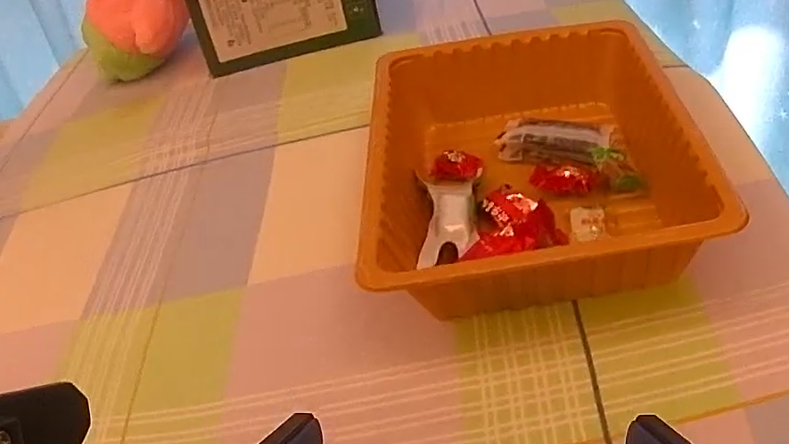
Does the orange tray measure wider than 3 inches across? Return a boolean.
true

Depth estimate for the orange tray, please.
about 21.5 inches

